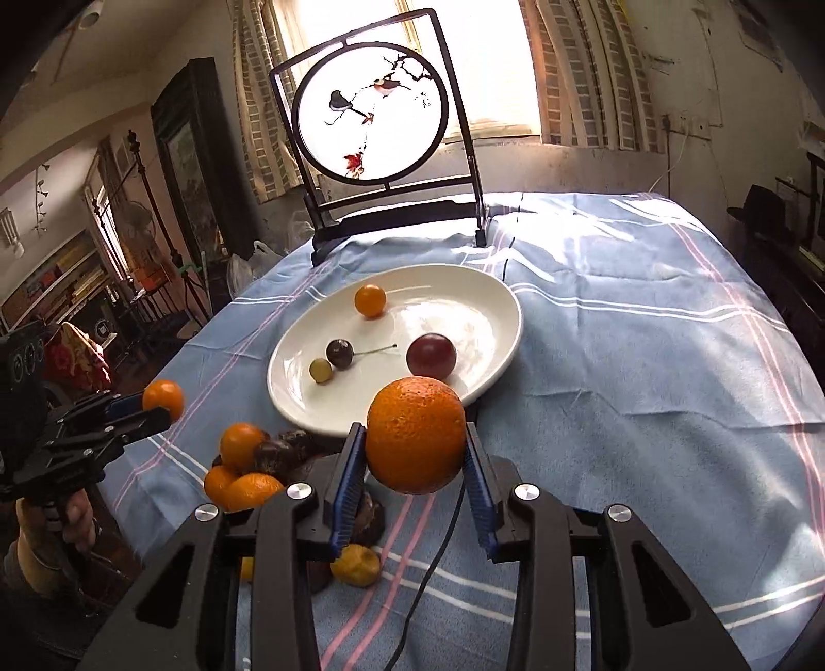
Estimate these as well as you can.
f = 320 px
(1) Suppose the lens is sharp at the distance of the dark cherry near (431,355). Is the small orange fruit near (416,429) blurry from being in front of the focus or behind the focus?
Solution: In front of the focus
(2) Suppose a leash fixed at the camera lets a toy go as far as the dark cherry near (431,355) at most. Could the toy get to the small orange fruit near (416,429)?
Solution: Yes
